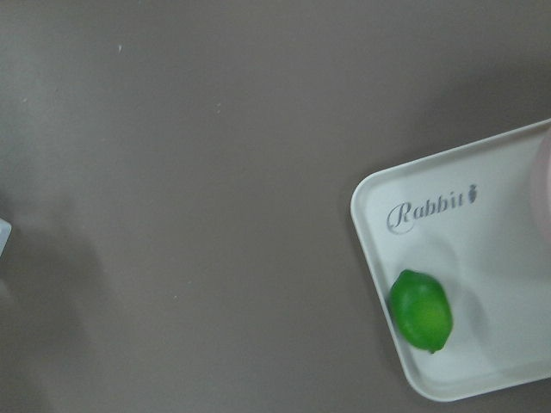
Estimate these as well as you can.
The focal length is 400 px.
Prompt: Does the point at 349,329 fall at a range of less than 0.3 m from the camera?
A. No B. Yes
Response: A. No

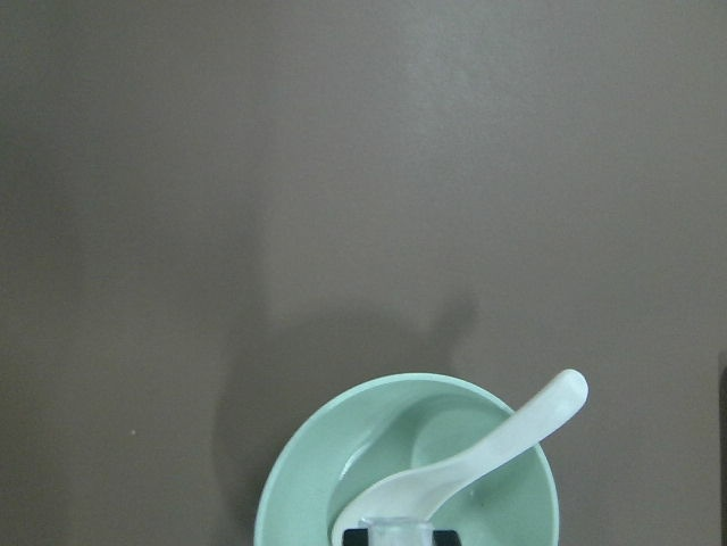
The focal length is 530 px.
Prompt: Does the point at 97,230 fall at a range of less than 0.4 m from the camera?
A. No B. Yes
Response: B. Yes

